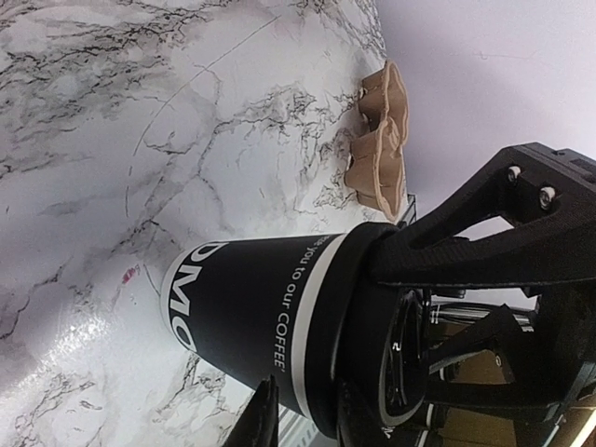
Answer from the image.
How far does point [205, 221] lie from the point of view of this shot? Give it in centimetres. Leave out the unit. 16.6
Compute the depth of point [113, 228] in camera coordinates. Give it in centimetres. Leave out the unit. 12.0
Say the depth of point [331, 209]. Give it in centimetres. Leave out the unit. 28.8
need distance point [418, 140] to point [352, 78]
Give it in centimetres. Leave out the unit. 33.6
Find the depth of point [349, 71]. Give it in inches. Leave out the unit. 12.2
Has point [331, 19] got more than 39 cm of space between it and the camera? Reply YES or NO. NO
